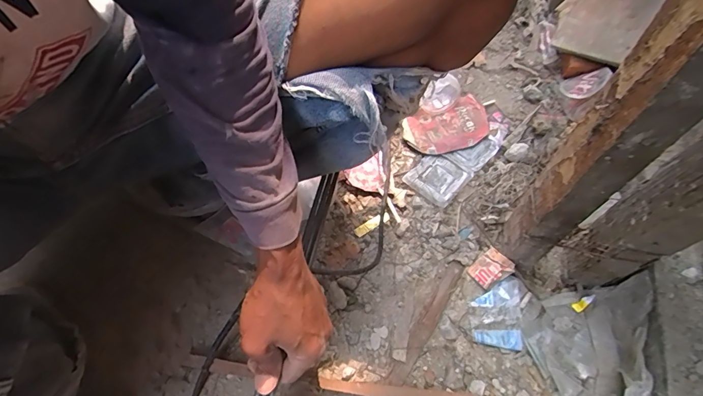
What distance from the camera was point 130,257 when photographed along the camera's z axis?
516mm

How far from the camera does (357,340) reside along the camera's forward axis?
0.53m

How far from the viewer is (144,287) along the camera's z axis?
0.51 meters

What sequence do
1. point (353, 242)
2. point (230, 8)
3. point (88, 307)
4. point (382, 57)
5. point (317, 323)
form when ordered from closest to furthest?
point (230, 8) < point (382, 57) < point (317, 323) < point (88, 307) < point (353, 242)

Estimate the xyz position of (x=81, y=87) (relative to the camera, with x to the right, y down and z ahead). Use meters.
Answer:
(-0.227, -0.093, 0.338)

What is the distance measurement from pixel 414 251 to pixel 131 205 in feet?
1.29

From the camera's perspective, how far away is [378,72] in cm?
34.3

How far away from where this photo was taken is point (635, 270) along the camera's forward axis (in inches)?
18.97

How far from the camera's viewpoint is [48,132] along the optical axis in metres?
0.33

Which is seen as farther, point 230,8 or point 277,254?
point 277,254

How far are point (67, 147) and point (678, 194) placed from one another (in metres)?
0.55

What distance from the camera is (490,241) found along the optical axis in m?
0.59

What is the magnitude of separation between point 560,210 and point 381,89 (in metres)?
0.23

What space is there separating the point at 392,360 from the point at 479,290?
157mm

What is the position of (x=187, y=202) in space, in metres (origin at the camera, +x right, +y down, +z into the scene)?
(-0.195, 0.005, 0.481)

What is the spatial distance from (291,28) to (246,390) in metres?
0.42

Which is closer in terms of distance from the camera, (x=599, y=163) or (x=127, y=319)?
(x=599, y=163)

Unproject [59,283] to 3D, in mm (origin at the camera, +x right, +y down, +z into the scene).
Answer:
(-333, 97, 460)

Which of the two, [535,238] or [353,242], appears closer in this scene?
[535,238]

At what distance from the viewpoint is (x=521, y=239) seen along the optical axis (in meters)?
0.51

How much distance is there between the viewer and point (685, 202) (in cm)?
36.2

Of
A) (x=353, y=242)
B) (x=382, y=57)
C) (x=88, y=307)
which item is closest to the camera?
(x=382, y=57)

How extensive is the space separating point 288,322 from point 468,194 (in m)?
0.37
